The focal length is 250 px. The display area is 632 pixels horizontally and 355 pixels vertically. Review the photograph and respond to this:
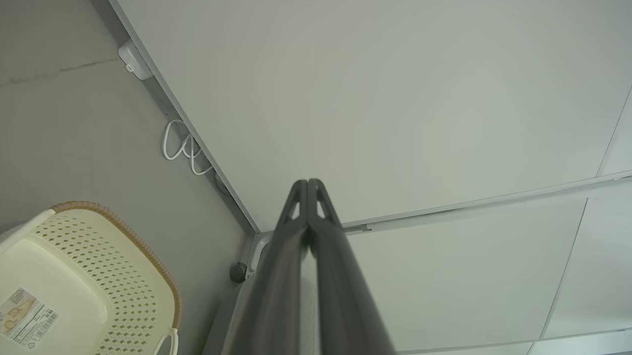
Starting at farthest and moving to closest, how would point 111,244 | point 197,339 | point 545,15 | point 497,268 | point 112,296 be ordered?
point 497,268 > point 197,339 > point 545,15 > point 112,296 > point 111,244

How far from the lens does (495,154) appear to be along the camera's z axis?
28.49 inches

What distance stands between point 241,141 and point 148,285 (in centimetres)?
43.7

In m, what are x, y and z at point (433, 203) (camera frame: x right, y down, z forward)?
(0.409, 0.089, 0.854)

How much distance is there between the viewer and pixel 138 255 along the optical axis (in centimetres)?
41.1

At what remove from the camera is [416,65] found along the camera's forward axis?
589 mm

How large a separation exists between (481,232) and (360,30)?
83.1 cm

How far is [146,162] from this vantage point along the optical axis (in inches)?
24.83

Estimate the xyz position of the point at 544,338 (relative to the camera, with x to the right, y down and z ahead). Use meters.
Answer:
(1.314, 0.931, 1.350)

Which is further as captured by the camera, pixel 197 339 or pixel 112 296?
pixel 197 339

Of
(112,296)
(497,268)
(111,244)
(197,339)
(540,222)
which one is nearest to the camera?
(111,244)

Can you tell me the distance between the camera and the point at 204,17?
1.791 feet

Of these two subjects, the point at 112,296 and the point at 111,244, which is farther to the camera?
the point at 112,296

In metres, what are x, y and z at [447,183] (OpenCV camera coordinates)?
(0.430, 0.020, 0.799)

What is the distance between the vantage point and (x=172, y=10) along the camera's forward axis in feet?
1.770

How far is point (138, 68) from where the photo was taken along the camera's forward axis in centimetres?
63.2

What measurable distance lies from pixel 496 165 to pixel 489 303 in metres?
0.832

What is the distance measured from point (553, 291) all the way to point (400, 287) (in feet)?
2.310

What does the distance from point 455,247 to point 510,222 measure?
21.2 centimetres

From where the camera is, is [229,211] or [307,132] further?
[229,211]

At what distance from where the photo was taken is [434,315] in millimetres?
1278

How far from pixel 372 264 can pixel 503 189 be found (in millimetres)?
576

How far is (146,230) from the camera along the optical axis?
0.591 meters
